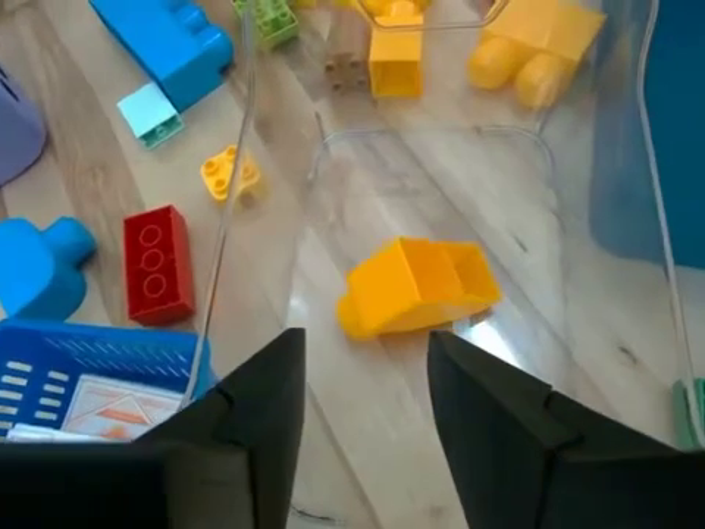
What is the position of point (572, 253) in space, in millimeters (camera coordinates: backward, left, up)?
(-265, -118, 6)

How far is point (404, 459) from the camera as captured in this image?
0.231m

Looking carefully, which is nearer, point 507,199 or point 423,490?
point 423,490

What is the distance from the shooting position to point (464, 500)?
8.6 cm

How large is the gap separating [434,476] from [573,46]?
0.811 feet

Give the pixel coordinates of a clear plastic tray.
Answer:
[617,221]

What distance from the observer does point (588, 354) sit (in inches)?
9.57

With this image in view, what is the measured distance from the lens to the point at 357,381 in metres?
0.249

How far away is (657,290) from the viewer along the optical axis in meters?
0.252

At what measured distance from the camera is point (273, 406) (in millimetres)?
69

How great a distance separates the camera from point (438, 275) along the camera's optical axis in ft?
0.720

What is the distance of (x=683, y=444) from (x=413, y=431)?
0.392 ft

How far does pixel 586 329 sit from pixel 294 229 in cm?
16.8

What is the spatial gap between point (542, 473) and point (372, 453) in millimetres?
185

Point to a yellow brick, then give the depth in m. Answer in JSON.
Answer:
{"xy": [419, 287], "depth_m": 0.208}

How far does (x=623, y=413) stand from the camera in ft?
0.757

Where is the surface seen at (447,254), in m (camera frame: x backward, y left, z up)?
(-0.232, -0.045, 0.004)

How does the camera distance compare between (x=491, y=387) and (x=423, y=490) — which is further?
(x=423, y=490)

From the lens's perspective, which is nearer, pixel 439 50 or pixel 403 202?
pixel 403 202
